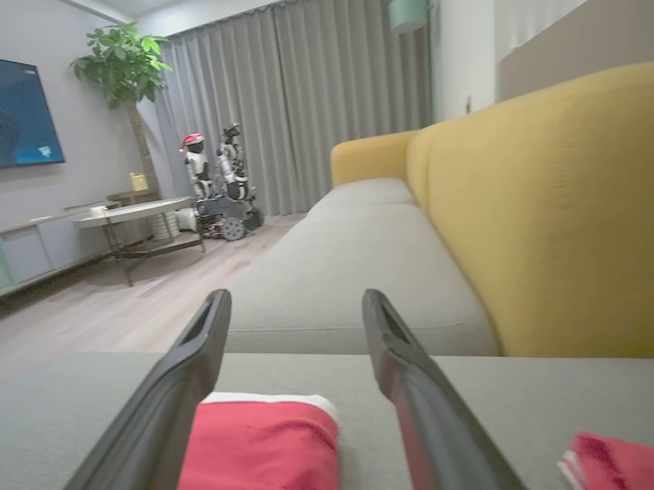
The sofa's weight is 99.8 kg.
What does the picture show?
A gripper's view of a living room with a yellow and grey sofa, red and white cloth, a plant and robots near grey curtains.
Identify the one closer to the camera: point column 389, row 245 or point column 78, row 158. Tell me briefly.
Point column 389, row 245 sits closer.
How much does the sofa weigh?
99.8 kg
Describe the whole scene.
A living room has a long sofa with a yellow back and grey seat cushions, and red and white cloth lies on the grey surface in front. Two dark gripper fingers reach in from the bottom. In the background are a table, a leafy plant, a wall-mounted screen, grey curtains and robotic machines, one wearing a red and white hat.
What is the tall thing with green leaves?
A plant
